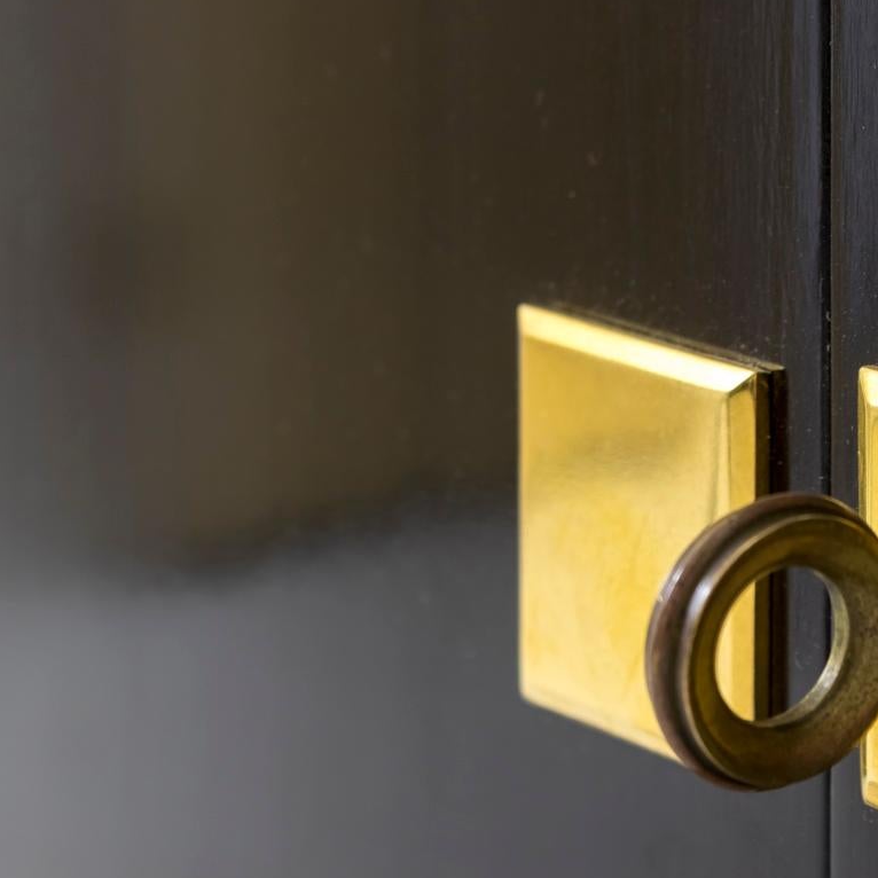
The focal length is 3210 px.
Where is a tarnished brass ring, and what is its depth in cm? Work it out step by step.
Location: (710, 608)
Endpoints: (716, 783), (833, 501)
Apparent span = sqrt((833 - 716)**2 + (783 - 501)**2) = 305 px
Physical span ~ 2.7 cm
Depth = focal length * physical span / apparent span = 3210 * 2.7 / 305 = 28.4 cm
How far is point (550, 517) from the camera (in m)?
0.364
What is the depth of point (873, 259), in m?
0.317
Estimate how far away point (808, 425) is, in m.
0.329
